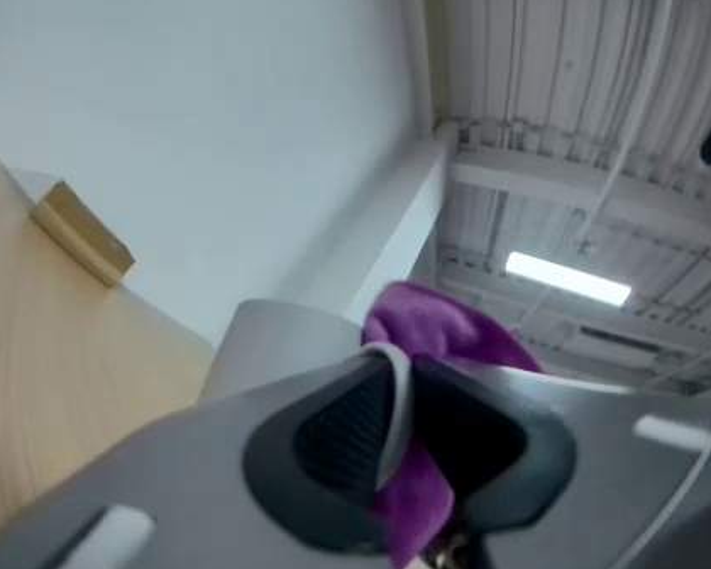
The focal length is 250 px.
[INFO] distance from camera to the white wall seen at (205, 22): 39 cm
